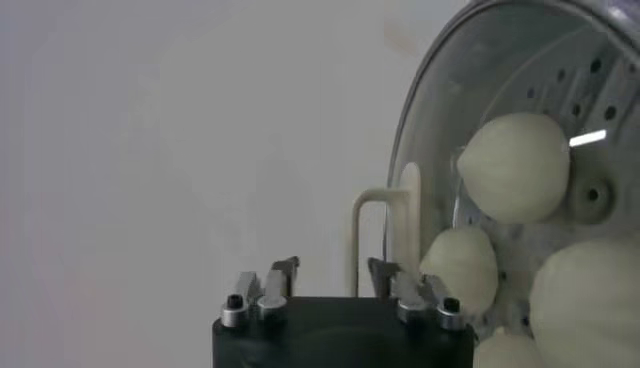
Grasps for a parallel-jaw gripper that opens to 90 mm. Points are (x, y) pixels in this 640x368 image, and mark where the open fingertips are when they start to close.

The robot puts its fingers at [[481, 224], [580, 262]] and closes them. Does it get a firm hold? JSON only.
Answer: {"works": false, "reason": "slips"}

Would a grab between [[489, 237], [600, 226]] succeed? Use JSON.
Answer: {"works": false, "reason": "slips"}

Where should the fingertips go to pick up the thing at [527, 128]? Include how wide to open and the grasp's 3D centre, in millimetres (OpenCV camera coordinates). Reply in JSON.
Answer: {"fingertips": [[492, 222], [536, 103]], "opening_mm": 87, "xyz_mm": [130, -12, 223]}

